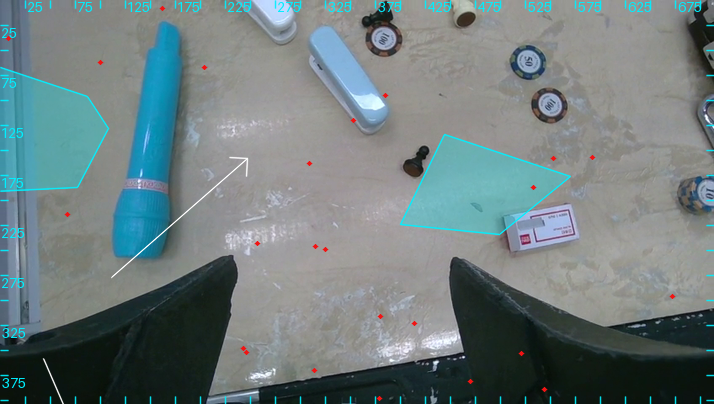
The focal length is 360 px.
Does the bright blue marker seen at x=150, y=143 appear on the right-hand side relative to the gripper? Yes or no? no
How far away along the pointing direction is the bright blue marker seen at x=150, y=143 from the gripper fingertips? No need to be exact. 18 cm
